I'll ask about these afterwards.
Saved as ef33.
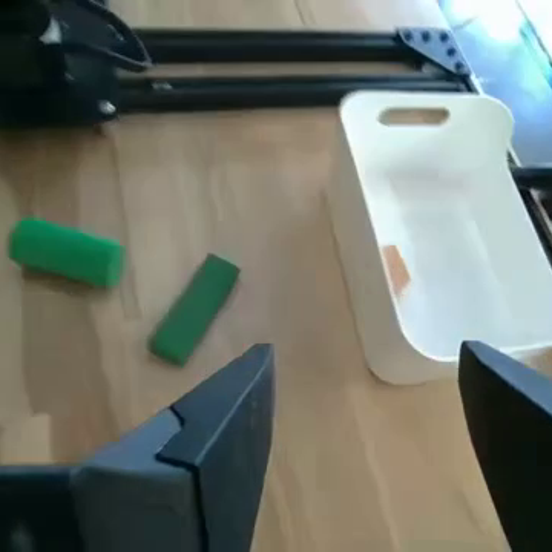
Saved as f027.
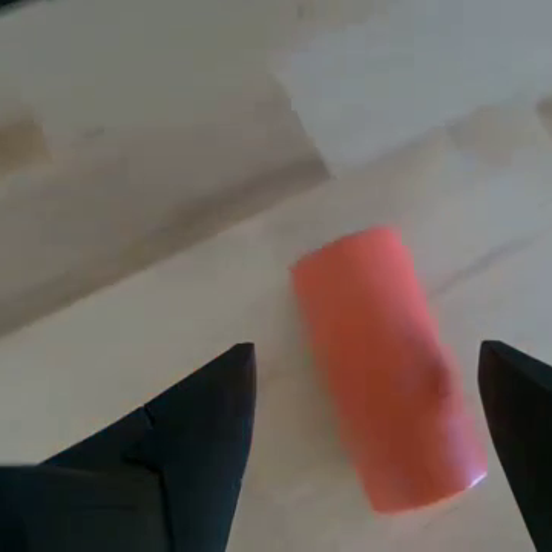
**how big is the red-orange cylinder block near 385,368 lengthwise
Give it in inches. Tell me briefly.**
around 2.8 inches

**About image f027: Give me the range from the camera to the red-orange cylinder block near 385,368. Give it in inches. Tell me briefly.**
Roughly 5.0 inches.

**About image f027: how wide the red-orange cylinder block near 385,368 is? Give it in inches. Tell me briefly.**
About 1.3 inches across.

